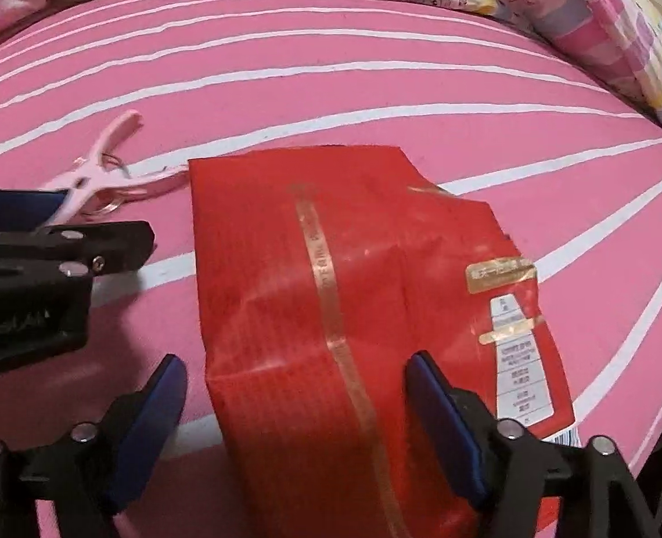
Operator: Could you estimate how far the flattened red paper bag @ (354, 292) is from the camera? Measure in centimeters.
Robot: 11.6 cm.
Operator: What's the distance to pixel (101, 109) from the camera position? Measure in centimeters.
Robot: It's roughly 17.3 cm from the lens.
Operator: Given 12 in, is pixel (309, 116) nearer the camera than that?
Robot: yes
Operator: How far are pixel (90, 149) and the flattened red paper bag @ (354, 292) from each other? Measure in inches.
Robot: I get 6.3 in.
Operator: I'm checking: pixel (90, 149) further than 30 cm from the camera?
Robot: no
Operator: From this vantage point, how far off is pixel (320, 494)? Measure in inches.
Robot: It's roughly 3.7 in from the lens.
